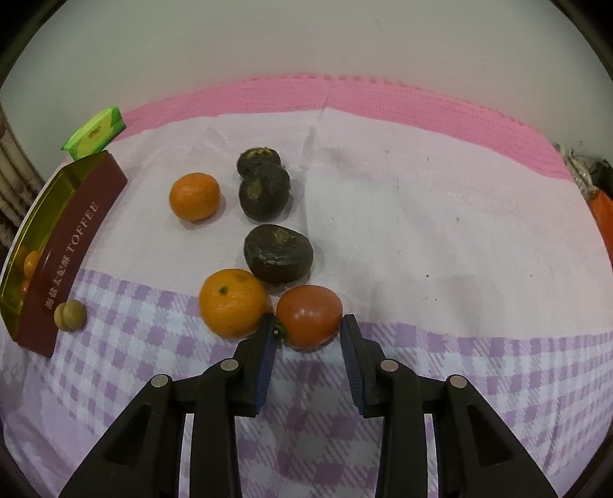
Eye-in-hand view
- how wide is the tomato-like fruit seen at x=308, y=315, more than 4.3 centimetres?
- No.
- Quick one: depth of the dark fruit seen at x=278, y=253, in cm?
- 12.4 centimetres.
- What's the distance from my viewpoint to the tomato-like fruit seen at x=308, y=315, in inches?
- 4.1 inches.
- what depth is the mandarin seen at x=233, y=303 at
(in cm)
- 11.0 centimetres.
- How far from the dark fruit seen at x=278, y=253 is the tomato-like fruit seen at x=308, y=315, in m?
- 0.038 metres.
